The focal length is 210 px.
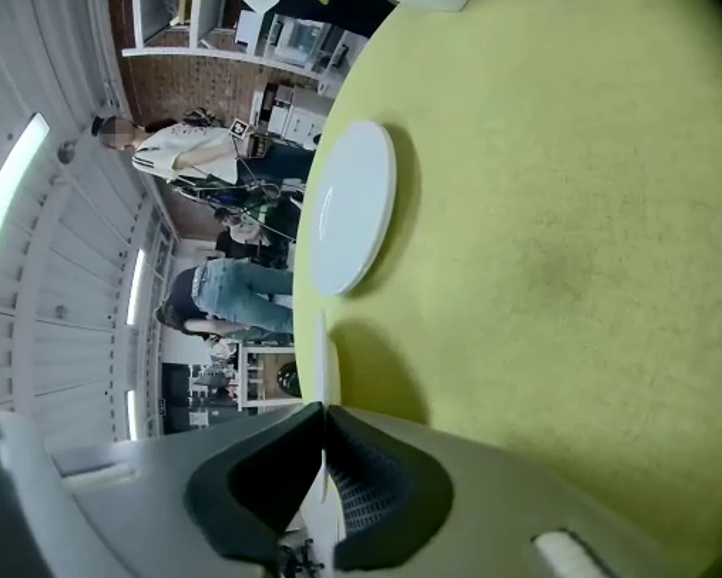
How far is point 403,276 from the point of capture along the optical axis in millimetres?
119

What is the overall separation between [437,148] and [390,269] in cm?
7.1

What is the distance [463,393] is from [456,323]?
29 mm

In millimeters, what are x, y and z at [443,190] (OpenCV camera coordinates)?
(40, -46, 97)

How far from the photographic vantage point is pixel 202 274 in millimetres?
907

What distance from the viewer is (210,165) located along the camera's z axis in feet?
2.421

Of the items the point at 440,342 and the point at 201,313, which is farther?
the point at 201,313

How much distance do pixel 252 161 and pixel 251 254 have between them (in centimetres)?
171.7

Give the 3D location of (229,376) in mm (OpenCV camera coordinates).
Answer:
(-1657, 1126, 2309)

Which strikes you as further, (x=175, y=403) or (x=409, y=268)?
(x=175, y=403)

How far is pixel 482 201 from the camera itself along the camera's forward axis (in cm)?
8.0

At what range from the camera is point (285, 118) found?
5.176 ft

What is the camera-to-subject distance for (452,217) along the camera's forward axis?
93 mm

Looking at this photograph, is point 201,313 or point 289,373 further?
point 289,373

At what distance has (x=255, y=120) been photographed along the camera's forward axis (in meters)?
1.587

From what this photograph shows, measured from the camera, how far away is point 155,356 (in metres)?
2.994

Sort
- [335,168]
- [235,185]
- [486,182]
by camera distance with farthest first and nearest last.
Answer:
[235,185] → [335,168] → [486,182]

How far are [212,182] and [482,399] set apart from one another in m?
1.177

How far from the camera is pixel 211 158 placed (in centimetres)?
71.7

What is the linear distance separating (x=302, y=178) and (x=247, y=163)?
0.846ft

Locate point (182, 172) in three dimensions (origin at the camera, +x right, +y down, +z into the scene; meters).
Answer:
(-0.776, -0.545, 0.711)

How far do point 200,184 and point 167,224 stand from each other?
4030 millimetres

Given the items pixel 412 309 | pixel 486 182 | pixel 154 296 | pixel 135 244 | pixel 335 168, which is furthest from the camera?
pixel 154 296
